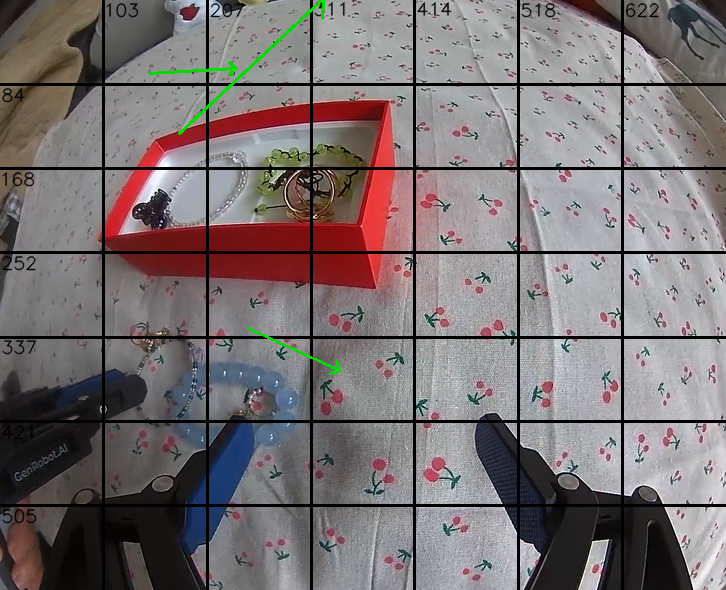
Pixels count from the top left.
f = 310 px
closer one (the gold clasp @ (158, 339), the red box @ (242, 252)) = the red box
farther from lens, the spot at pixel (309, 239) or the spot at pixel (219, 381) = the spot at pixel (219, 381)
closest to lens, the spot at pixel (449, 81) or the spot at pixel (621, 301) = the spot at pixel (621, 301)
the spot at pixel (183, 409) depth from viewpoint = 0.153 meters
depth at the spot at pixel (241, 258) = 0.152 meters
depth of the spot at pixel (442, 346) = 0.148 meters
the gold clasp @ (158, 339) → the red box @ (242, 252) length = 0.092 meters
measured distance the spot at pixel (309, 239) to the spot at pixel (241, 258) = 0.046 meters
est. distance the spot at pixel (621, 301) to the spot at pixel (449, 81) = 0.228 meters
